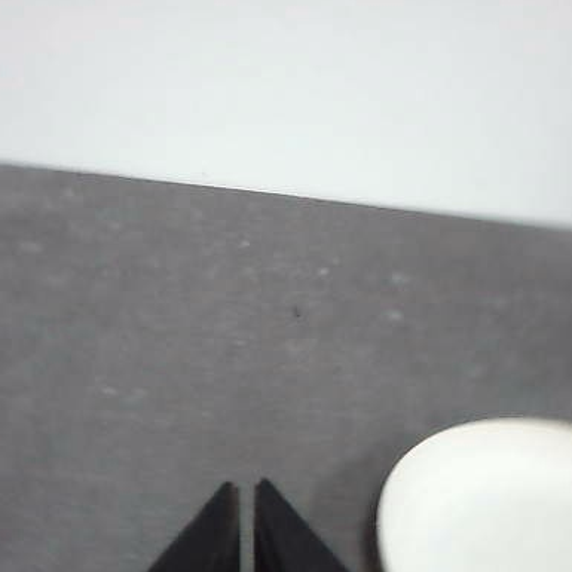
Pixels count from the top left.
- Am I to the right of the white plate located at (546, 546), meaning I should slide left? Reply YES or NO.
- NO
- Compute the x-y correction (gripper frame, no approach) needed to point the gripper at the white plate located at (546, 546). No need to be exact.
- Shift 13 centimeters right and 13 centimeters down.
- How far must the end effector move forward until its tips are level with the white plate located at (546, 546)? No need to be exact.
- It's 15 centimeters.
